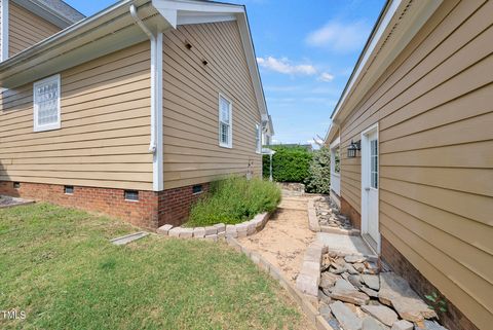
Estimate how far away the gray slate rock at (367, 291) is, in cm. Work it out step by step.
Edges: (359, 288), (378, 296)
Physical size: about 25.5 cm
Size in pixels = sqrt((378 - 359)^2 + (296 - 288)^2) = 21 px
Focal length: about 230 px
Depth = focal length * physical size / size in pixels = 230 * 25.5 / 21 = 279.3 cm
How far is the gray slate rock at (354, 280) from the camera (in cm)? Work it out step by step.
Edges: (349, 274), (361, 286)
Physical size: about 23.0 cm
Size in pixels = sqrt((361 - 349)^2 + (286 - 274)^2) = 17 px
Depth = focal length * physical size / size in pixels = 230 * 23.0 / 17 = 311.2 cm
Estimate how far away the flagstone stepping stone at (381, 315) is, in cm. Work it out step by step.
Edges: (361, 306), (392, 325)
Physical size: about 38.6 cm
Size in pixels = sqrt((392 - 361)^2 + (325 - 306)^2) = 36 px
Depth = focal length * physical size / size in pixels = 230 * 38.6 / 36 = 246.6 cm
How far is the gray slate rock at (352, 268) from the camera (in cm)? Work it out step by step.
Edges: (345, 263), (355, 274)
Physical size: about 22.4 cm
Size in pixels = sqrt((355 - 345)^2 + (274 - 263)^2) = 15 px
Depth = focal length * physical size / size in pixels = 230 * 22.4 / 15 = 343.5 cm
